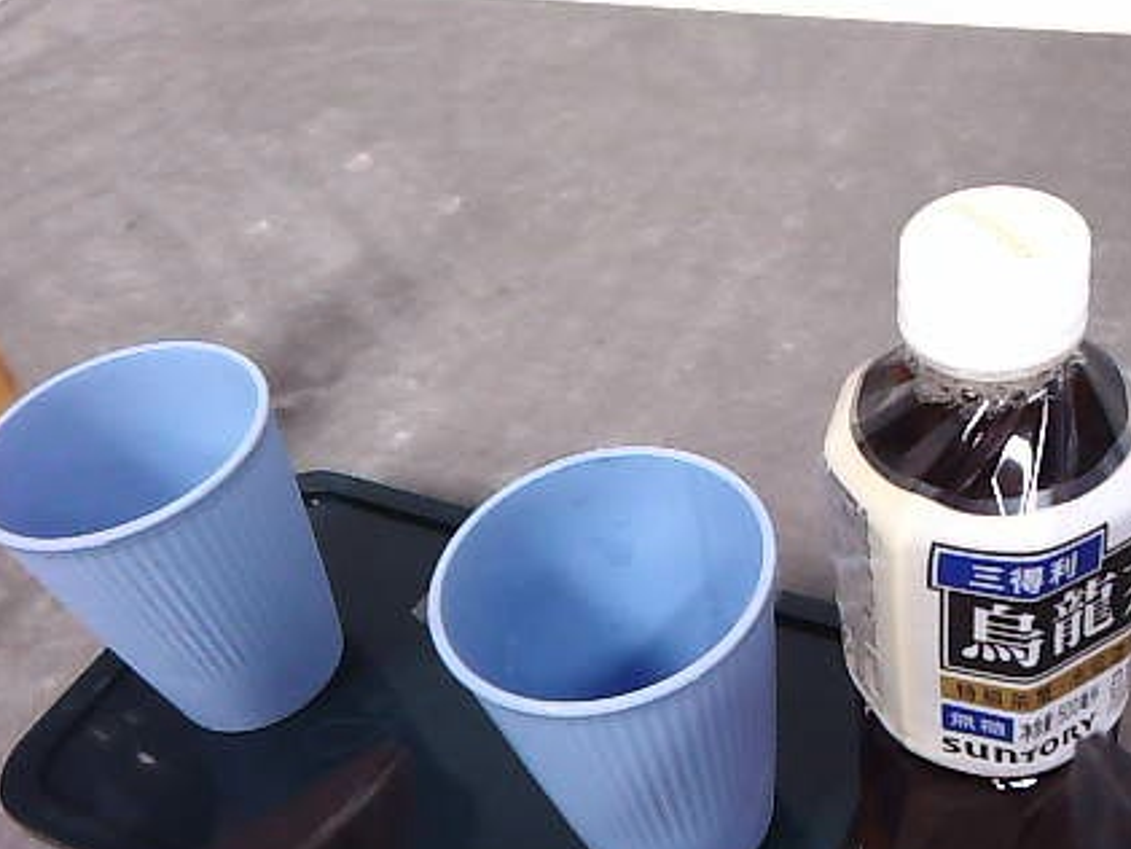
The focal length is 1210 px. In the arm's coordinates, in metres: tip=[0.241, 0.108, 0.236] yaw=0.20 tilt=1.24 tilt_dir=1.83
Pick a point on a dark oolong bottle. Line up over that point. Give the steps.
Dark oolong bottle: pixel (992, 576)
Spot straight below the gripper: below the picture
Gap right in the picture ~ 0.034 m
Gap up in the picture ~ 0.073 m
Picture right, in the arm's axes = (cos(yaw), sin(yaw)) = (cos(0.20), sin(0.20)) = (0.980, 0.199)
Picture up, in the arm's axes = (-sin(yaw), cos(yaw)) = (-0.199, 0.980)
Move = gap right * picture right + gap up * picture up = 0.034 * (0.980, 0.199) + 0.073 * (-0.199, 0.980) = (0.019, 0.078) m
New position = tip + move = (0.241, 0.108) + (0.019, 0.078) = (0.260, 0.186) m
Distance to move = sqrt(0.019**2 + 0.078**2) = 0.080 m
Lined up before the move (within 0.02 m)? 0.080 >= 0.02, so no
